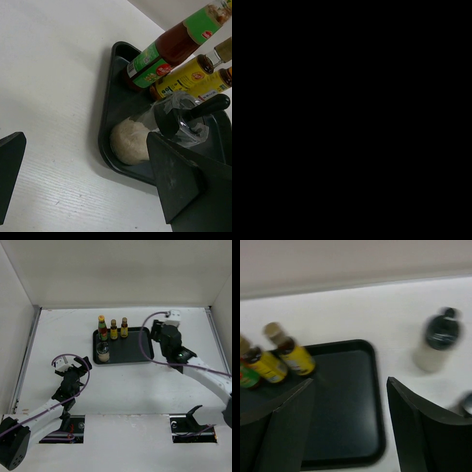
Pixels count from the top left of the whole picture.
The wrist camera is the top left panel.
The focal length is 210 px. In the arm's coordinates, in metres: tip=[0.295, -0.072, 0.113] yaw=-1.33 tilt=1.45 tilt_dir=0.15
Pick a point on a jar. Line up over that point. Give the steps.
Jar: at (133, 140)
Spot straight below the gripper: (35, 170)
Offset right in the picture ≈ 0.108 m
Offset up in the picture ≈ 0.044 m
Picture right, in the arm's axes = (cos(yaw), sin(yaw)) = (cos(-1.33), sin(-1.33)) = (0.238, -0.971)
Picture up, in the arm's axes = (-sin(yaw), cos(yaw)) = (0.971, 0.238)
Move = offset right × picture right + offset up × picture up = 0.108 × (0.238, -0.971) + 0.044 × (0.971, 0.238) = (0.068, -0.094) m
New position = tip + move = (0.295, -0.072) + (0.068, -0.094) = (0.363, -0.166) m
Length of the move = √(0.068² + (-0.094)²) = 0.116 m
Lined up already (within 0.02 m)? 0.116 ≥ 0.02, so no
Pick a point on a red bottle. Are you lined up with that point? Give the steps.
Red bottle: at (165, 46)
Spot straight below the gripper: (35, 170)
Offset right in the picture ≈ 0.129 m
Offset up in the picture ≈ 0.170 m
Picture right, in the arm's axes = (cos(yaw), sin(yaw)) = (cos(-1.33), sin(-1.33)) = (0.238, -0.971)
Picture up, in the arm's axes = (-sin(yaw), cos(yaw)) = (0.971, 0.238)
Move = offset right × picture right + offset up × picture up = 0.129 × (0.238, -0.971) + 0.170 × (0.971, 0.238) = (0.196, -0.085) m
New position = tip + move = (0.295, -0.072) + (0.196, -0.085) = (0.491, -0.157) m
Length of the move = √(0.196² + (-0.085)²) = 0.214 m
Lined up (within 0.02 m)? 0.214 ≥ 0.02, so no
